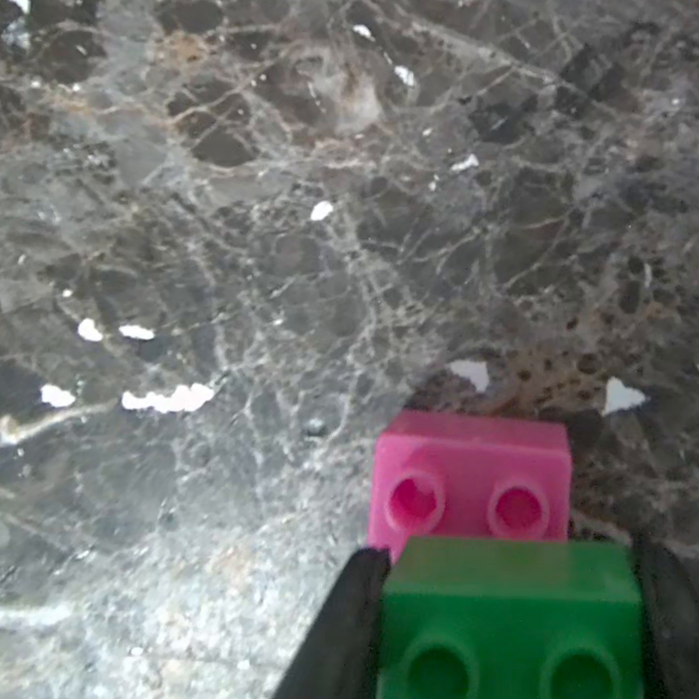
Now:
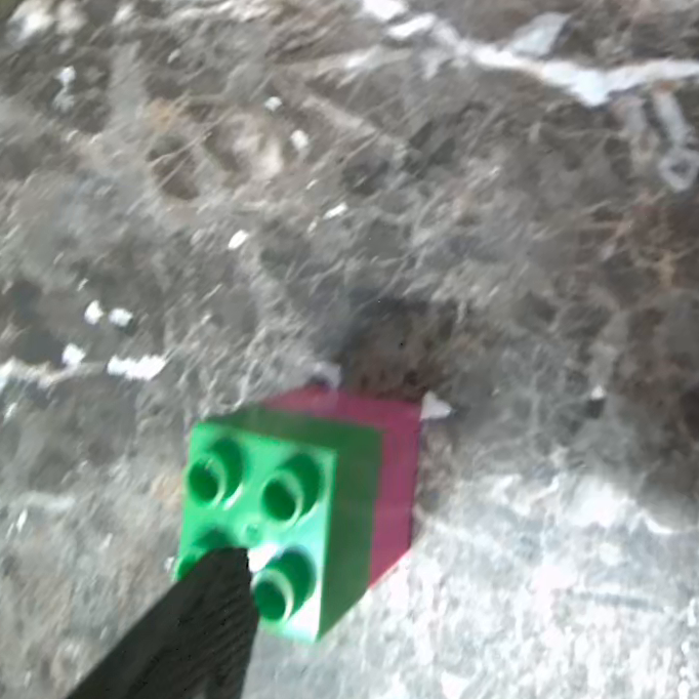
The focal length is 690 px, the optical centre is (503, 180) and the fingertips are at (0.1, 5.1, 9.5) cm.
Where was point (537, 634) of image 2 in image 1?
out of view
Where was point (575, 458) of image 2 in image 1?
out of view
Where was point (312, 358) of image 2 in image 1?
[444, 356]
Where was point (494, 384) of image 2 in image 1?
[698, 359]
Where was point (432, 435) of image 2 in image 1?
[622, 431]
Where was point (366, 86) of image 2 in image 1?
[495, 7]
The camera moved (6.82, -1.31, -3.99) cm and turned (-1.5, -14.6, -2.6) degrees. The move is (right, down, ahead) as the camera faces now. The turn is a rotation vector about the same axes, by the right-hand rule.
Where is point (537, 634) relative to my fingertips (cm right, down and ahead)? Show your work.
Match in image 1: out of view, so can't triangulate
Depth by eye ≈ 14.9 cm
Right of the camera ≈ 0.7 cm
Down from the camera ≈ 9.2 cm
Offset = (right, down, depth) - fingertips = (0.7, 9.2, 14.9) - (0.1, 5.1, 9.5) = (0.6, 4.1, 5.4) cm
Would closing now pinch that exact spot? no
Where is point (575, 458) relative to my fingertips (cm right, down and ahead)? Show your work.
Match in image 1: out of view, so can't triangulate
Depth by eye ≈ 14.9 cm
Right of the camera ≈ 1.6 cm
Down from the camera ≈ 5.6 cm
Offset = (right, down, depth) - fingertips = (1.6, 5.6, 14.9) - (0.1, 5.1, 9.5) = (1.5, 0.5, 5.4) cm
Would closing now pinch that exact spot? no
